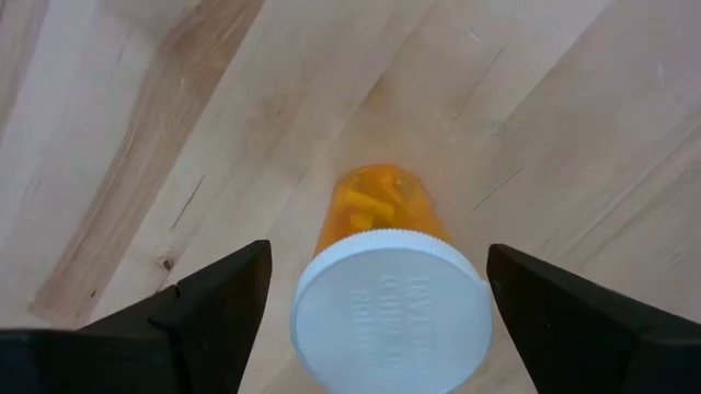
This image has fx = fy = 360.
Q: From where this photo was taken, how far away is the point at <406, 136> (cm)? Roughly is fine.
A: 12 cm
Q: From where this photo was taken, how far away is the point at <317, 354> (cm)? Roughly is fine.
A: 8 cm
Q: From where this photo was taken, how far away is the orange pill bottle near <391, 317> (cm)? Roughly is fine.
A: 7 cm
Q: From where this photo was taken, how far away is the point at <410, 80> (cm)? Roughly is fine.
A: 12 cm
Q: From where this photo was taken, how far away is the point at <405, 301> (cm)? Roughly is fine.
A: 7 cm
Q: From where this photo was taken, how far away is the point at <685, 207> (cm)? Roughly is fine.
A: 13 cm
